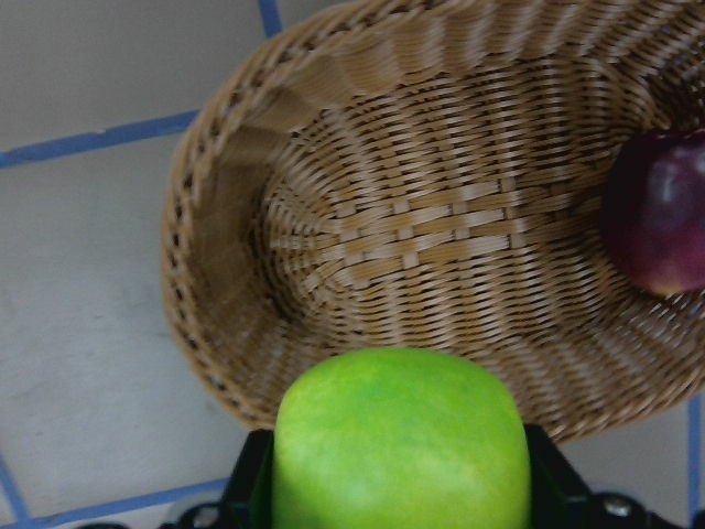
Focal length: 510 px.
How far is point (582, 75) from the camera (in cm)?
29.5
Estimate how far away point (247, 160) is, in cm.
26.7
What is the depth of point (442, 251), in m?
0.310
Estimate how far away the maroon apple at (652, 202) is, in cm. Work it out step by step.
True size ≈ 8.6 cm
Opposite edges: (652, 131), (652, 292)
Size in the image = 292 - 131 = 161 px
Depth = focal length * true size / size in the image = 510 * 8.6 / 161 = 27.2 cm
